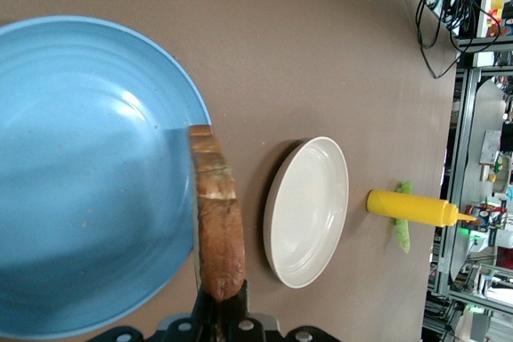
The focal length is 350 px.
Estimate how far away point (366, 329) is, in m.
0.815
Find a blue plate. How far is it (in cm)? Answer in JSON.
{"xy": [77, 110], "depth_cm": 22.6}
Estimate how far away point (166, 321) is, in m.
0.133
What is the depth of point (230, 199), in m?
0.140
